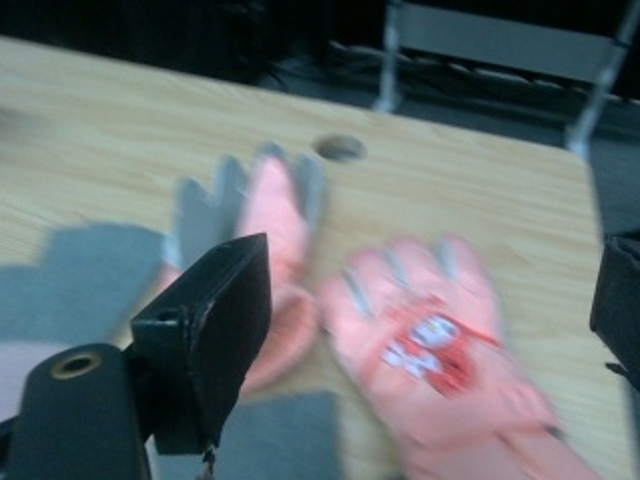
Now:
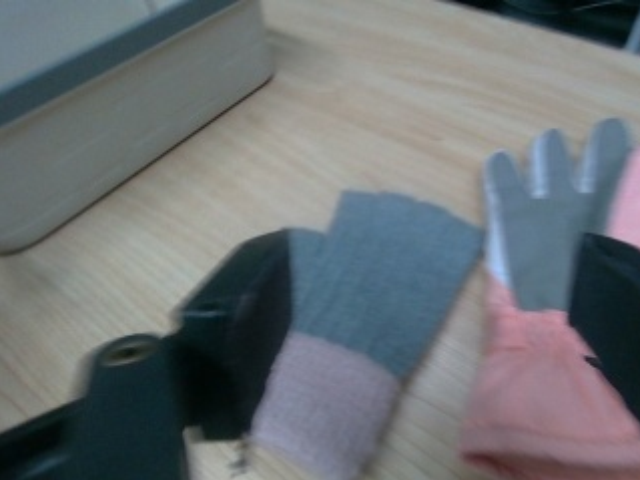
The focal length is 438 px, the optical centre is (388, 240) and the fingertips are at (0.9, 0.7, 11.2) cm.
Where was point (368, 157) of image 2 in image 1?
[82, 201]
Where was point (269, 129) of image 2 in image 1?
out of view
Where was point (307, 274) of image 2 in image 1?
[14, 300]
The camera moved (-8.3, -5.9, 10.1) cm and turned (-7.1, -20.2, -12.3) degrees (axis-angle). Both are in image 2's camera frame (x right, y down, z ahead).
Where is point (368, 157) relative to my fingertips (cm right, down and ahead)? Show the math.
Same point in image 1: (82, 201)
Lens distortion: small
Without the rotation = (82, 201) rotated by (7.1, 20.2, 12.3) degrees = (285, 114)
Shift in x = 285 - 368 = -83 px
Pixels from centre = 285 - 388 = -103 px
Depth = (focal length * move right - pixels from centre * move ahead) / shift = (438 * (-8.3) - (-103) * 10.1) / (-83) = (-3635.4 - (-1040.3)) / (-83) = -2595.1 / (-83) = 31.3 cm
Right of the camera = (x - centre x) * depth / focal length = (368 - 388) * 31.3 / 438 = -1.4 cm
Down from the camera = (y - centre y) * depth / focal length = (157 - 240) * 31.3 / 438 = -5.9 cm
Offset = (right, down, depth) - fingertips = (-1.4, -5.9, 31.3) - (0.9, 0.7, 11.2) = (-2.3, -6.6, 20.1) cm
Would closing now pinch that exact spot? no
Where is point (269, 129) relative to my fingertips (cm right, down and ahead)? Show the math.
Same point in image 1: out of view, so can't triangulate
Estimated depth ≈ 33.0 cm
Right of the camera = (x - centre x) * depth / focal length = (269 - 388) * 33.0 / 438 = -9.0 cm
Down from the camera = (y - centre y) * depth / focal length = (129 - 240) * 33.0 / 438 = -8.4 cm
Offset = (right, down, depth) - fingertips = (-9.0, -8.4, 33.0) - (0.9, 0.7, 11.2) = (-9.9, -9.1, 21.8) cm
Would closing now pinch that exact spot? no
